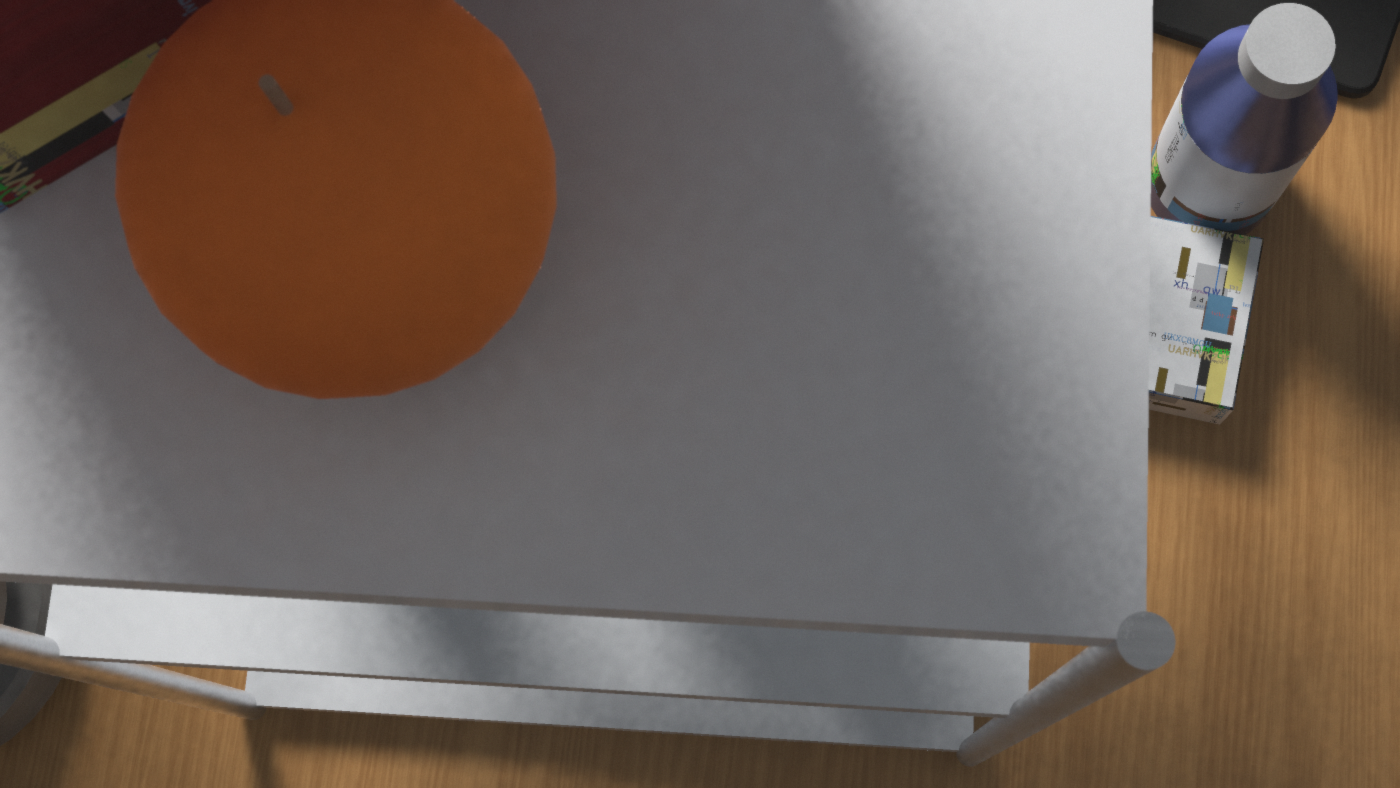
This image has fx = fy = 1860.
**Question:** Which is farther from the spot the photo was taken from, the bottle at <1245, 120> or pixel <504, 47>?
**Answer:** The bottle at <1245, 120>.

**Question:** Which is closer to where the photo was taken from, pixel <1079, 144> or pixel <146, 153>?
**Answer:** Pixel <146, 153>.

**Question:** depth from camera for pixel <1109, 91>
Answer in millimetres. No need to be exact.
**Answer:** 355 mm.

